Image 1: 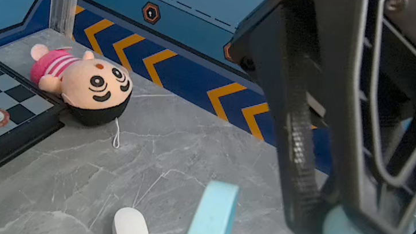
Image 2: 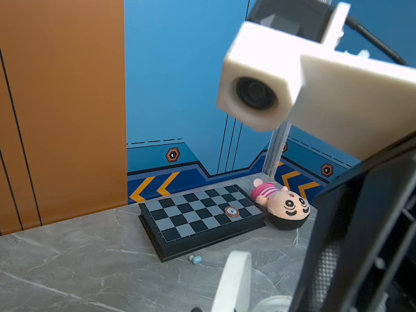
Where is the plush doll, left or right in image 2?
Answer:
right
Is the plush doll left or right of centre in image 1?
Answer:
left
